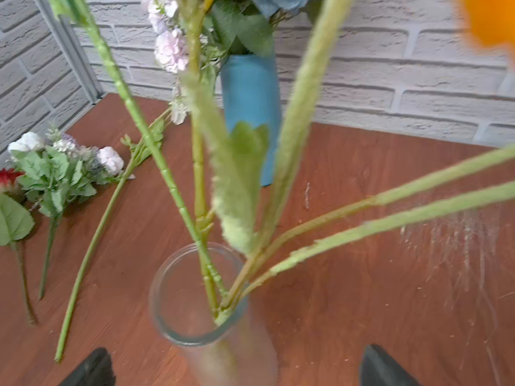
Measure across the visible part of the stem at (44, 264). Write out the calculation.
Physical size ~ 12.7 cm
Opposite edges: (38, 298), (55, 216)
Size in the image = sqrt((55 - 38)**2 + (298 - 216)**2) = 84 px
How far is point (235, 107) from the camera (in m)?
0.410
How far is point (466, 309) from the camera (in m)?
0.343
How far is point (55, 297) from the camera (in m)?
0.443
